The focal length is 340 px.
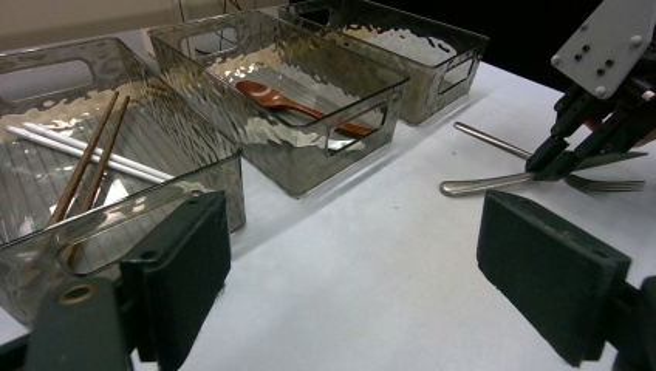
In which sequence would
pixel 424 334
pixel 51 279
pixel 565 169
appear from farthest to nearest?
1. pixel 565 169
2. pixel 424 334
3. pixel 51 279

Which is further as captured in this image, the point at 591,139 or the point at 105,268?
the point at 591,139

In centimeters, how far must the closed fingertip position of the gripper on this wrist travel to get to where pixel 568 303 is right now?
6.3

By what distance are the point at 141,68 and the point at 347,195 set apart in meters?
0.244

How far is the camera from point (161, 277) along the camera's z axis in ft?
0.208

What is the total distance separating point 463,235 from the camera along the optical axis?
0.289 metres

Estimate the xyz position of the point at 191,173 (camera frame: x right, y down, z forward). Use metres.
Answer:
(-0.085, -0.007, 0.207)

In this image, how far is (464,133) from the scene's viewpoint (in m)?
0.407

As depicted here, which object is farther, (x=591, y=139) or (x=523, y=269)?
(x=591, y=139)

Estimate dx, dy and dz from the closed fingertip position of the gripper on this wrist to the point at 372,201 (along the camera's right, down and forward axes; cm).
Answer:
(3.1, 0.7, 19.7)

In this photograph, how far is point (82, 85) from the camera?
0.365 m

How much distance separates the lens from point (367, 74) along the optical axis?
369 mm

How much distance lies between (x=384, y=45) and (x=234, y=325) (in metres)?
0.490

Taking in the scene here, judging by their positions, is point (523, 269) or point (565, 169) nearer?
point (523, 269)

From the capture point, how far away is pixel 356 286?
0.245m

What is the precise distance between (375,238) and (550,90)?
0.430 meters

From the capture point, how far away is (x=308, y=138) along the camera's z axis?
0.267 meters

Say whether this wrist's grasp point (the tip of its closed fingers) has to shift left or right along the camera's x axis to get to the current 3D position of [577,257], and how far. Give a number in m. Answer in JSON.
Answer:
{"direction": "right", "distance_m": 0.038}

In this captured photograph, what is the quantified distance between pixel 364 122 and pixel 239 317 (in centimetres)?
26.0

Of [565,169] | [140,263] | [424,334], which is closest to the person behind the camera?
[140,263]

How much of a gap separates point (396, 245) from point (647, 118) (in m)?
0.215

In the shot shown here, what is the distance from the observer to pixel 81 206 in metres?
0.275

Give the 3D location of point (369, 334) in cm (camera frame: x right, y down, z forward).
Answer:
(2.7, 9.8, 22.0)

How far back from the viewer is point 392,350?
214 millimetres

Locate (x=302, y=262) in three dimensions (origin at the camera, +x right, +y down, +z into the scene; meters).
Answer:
(-0.019, 0.058, 0.257)

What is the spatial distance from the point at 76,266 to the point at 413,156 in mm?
314

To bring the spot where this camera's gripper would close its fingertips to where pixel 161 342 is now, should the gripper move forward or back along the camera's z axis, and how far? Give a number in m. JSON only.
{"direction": "back", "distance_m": 0.047}
